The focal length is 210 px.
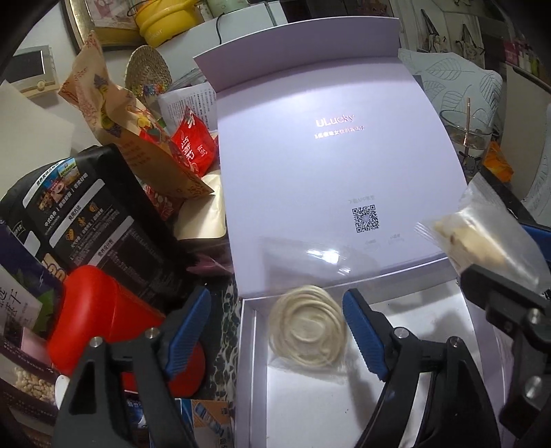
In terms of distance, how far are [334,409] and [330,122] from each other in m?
0.25

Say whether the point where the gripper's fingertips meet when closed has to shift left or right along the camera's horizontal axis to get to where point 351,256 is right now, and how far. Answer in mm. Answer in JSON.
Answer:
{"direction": "right", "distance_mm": 57}

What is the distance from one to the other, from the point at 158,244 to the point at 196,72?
1.072 feet

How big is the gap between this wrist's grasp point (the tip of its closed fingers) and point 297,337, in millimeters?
47

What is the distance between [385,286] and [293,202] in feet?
0.34

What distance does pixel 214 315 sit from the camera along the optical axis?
231 millimetres

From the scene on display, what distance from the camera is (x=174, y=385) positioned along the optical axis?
0.14m

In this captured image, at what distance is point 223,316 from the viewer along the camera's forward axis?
227mm

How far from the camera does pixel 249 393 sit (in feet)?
0.43

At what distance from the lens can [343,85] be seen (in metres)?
0.16

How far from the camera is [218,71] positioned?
0.561 feet

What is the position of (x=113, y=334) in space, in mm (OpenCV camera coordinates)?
(-108, 68, 99)

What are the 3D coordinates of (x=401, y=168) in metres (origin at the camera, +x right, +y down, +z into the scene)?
(0.103, -0.053, 0.144)

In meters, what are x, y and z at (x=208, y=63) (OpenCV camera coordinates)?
(-0.068, -0.175, 0.158)

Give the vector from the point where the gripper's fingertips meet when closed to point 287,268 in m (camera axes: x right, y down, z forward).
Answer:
(0.010, -0.008, 0.030)

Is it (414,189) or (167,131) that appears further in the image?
(167,131)

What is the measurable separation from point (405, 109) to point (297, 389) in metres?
0.27

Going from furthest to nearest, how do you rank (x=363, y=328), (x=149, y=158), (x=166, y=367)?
1. (x=149, y=158)
2. (x=363, y=328)
3. (x=166, y=367)

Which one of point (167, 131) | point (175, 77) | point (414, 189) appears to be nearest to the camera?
point (414, 189)

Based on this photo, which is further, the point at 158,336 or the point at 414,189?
the point at 414,189

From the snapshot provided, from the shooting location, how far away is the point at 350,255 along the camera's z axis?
0.15 metres

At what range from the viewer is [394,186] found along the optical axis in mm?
145

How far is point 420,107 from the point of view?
140 millimetres

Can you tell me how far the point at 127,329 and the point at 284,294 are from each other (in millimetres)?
123

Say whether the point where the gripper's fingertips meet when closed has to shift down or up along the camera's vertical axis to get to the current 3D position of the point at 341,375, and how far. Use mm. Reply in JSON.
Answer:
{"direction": "down", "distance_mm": 88}

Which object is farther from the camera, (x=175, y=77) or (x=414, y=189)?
(x=175, y=77)

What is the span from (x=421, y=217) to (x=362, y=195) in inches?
2.10
